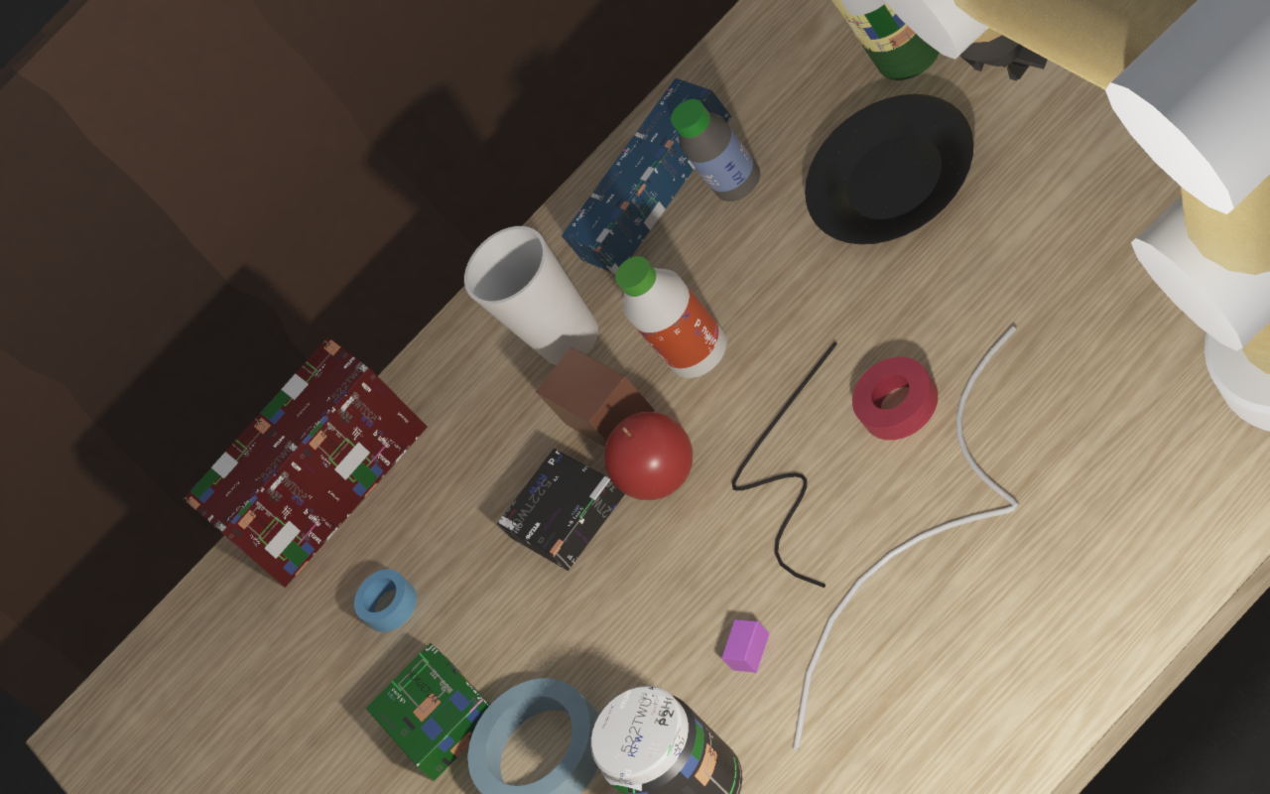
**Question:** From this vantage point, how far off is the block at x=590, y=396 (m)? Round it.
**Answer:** 2.4 m.

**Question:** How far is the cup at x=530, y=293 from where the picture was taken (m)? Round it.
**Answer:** 2.4 m.

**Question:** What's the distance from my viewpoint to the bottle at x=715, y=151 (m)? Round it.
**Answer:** 2.5 m.

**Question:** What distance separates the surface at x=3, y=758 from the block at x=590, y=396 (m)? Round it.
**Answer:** 1.4 m.

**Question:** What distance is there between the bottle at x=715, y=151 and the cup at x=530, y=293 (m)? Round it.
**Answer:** 0.2 m.

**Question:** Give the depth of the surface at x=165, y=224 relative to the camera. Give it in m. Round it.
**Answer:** 2.7 m.

